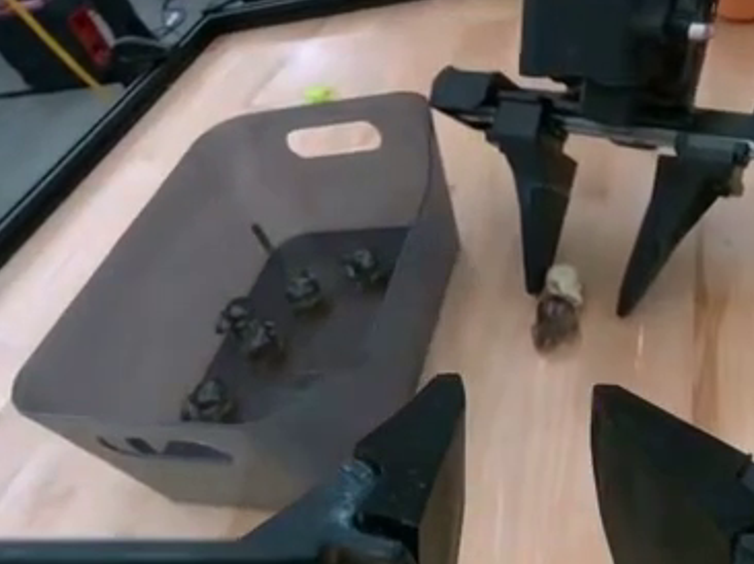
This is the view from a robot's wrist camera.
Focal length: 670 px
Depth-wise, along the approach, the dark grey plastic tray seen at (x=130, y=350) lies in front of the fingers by 0.186 meters.
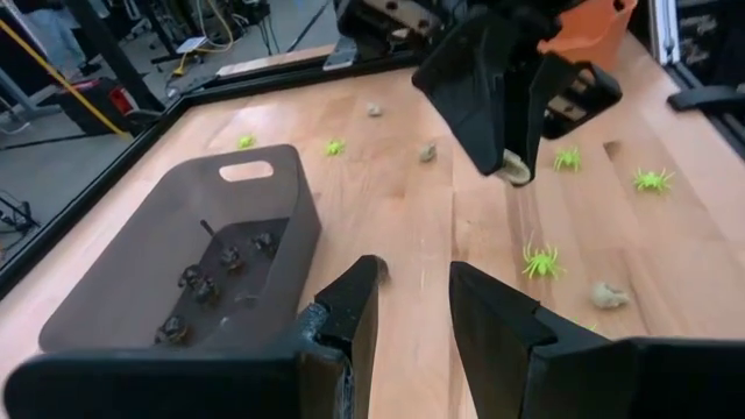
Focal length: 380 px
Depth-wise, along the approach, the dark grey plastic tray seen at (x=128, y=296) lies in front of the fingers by 0.159 meters.
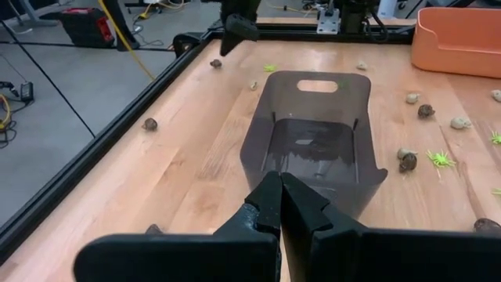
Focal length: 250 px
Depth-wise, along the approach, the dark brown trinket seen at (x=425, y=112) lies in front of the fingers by 0.289 meters.
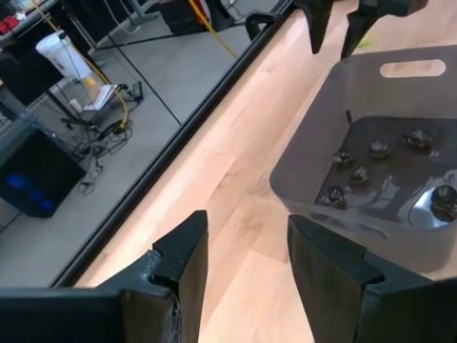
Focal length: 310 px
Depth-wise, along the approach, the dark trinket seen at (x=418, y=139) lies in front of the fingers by 0.205 meters.
